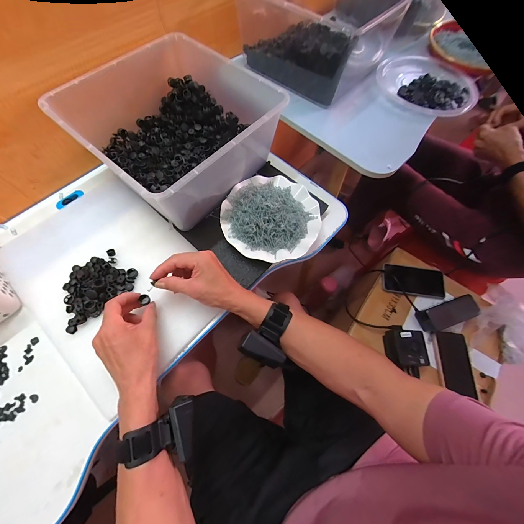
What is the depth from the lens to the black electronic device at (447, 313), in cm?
60.5
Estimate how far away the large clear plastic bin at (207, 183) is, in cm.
45.3
